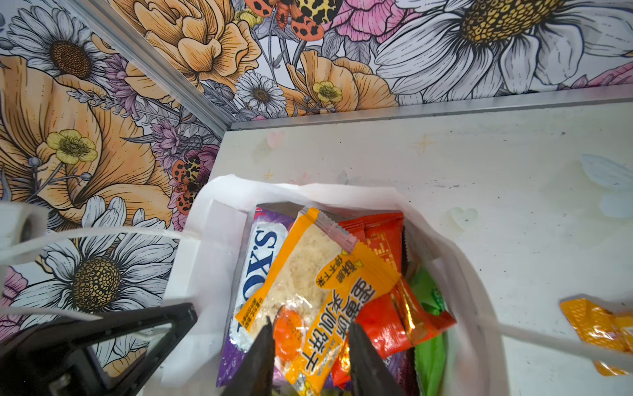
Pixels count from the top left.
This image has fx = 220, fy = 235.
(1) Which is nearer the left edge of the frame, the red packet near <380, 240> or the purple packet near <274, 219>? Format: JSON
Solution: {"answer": "the purple packet"}
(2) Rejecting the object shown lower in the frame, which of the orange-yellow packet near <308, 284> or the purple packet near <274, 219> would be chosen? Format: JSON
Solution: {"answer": "the purple packet"}
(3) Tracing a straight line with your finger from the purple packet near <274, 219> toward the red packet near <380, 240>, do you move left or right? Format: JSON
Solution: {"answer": "right"}
